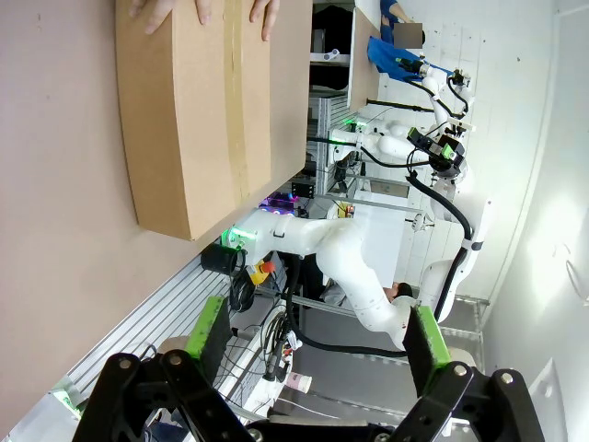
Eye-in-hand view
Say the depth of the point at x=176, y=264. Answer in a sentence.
From the lens, the point at x=176, y=264 is about 0.570 m away.
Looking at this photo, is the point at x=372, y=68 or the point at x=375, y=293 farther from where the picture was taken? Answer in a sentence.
As for the point at x=372, y=68 and the point at x=375, y=293, the farther away is the point at x=372, y=68.
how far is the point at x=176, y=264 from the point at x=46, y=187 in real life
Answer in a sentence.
The segment joining the point at x=46, y=187 and the point at x=176, y=264 has a length of 0.298 m.
